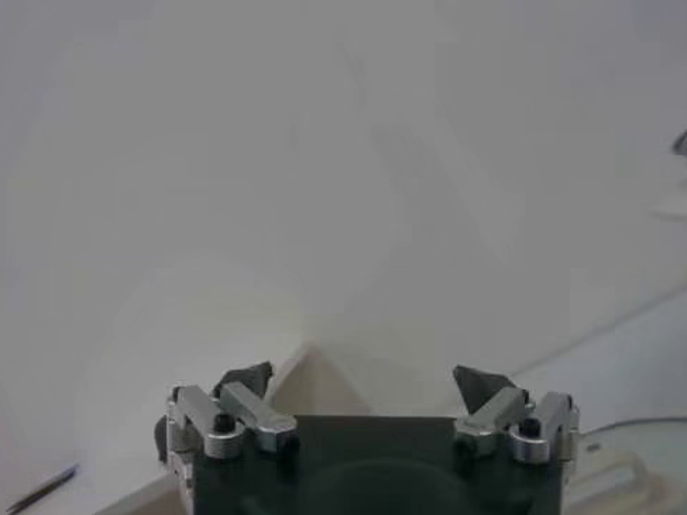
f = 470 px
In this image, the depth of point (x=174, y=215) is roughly 728 millimetres.
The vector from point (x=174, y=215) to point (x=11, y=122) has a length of 304 millimetres.
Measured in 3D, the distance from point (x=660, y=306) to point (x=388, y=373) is 389 millimetres.
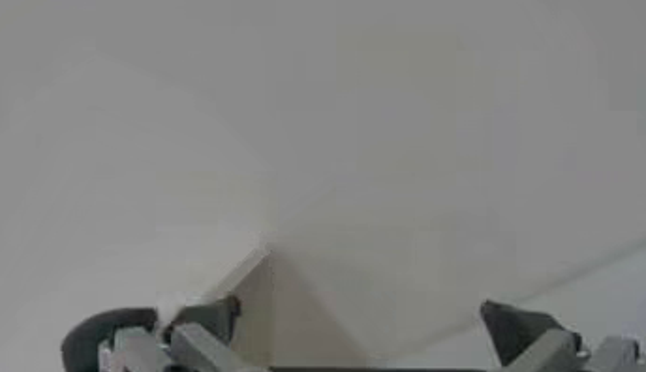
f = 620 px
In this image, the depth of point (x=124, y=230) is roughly 801 millimetres.
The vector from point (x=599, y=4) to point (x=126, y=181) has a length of 580 millimetres.
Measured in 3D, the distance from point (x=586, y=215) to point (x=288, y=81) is 363 millimetres.
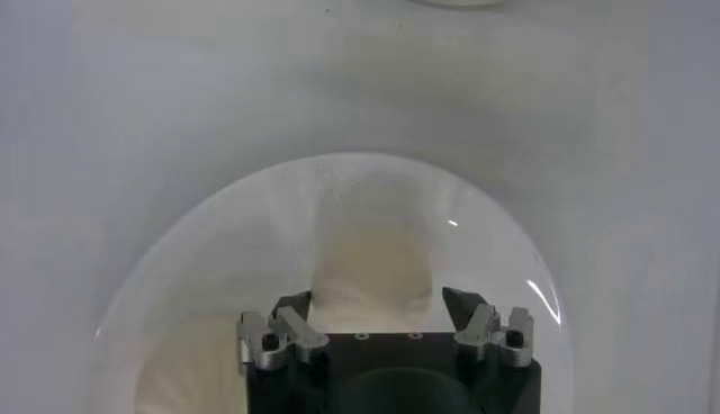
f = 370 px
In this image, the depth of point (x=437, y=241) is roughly 252 millimetres.
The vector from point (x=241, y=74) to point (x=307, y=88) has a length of 42 millimetres.
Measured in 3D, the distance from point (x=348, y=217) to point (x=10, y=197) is 192 millimetres.
